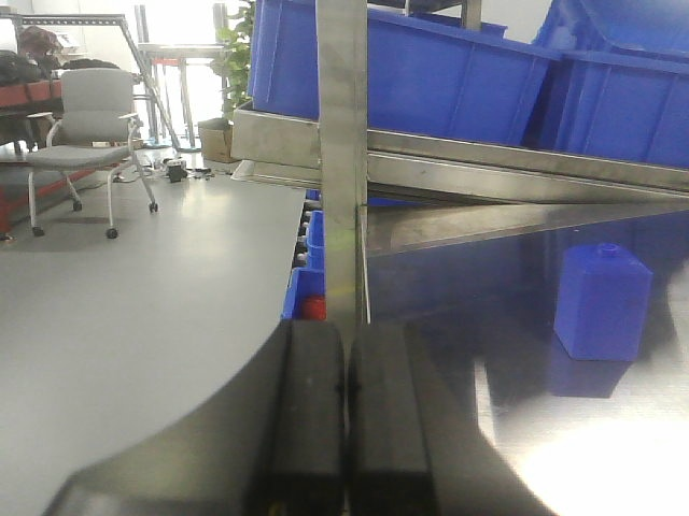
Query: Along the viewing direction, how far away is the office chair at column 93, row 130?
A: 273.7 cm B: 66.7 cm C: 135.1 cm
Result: A
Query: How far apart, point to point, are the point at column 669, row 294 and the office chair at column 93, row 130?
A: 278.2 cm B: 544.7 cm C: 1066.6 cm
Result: A
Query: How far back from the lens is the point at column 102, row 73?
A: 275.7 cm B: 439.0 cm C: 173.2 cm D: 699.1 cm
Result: A
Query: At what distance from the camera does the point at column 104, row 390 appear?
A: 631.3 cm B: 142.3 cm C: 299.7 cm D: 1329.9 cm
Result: B
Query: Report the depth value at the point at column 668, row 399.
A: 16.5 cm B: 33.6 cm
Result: B
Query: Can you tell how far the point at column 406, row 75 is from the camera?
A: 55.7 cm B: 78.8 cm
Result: B
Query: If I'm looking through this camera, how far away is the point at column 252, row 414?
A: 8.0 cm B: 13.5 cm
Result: A
